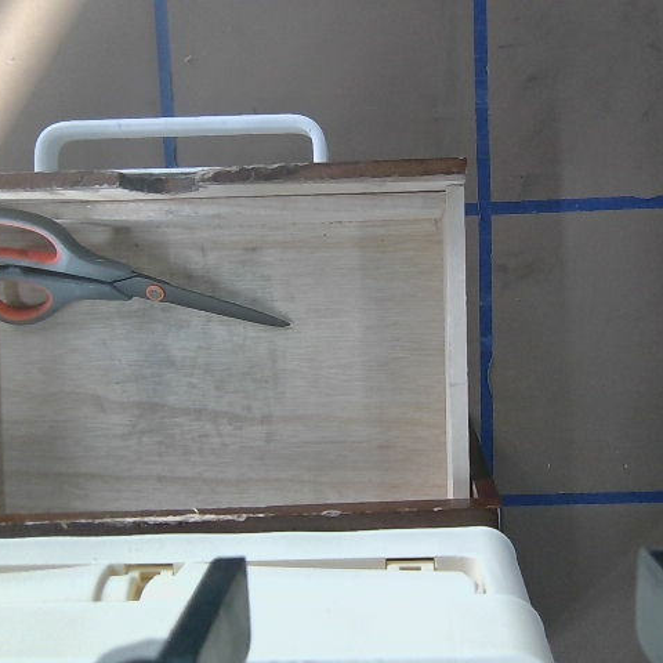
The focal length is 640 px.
in-plane offset from the tool axis to the blade near column 141, row 286 - left by 6.3 inches / up by 2.5 inches
forward gap from fingertips along the gripper's pointing direction to the blade near column 141, row 286 - 8.8 inches
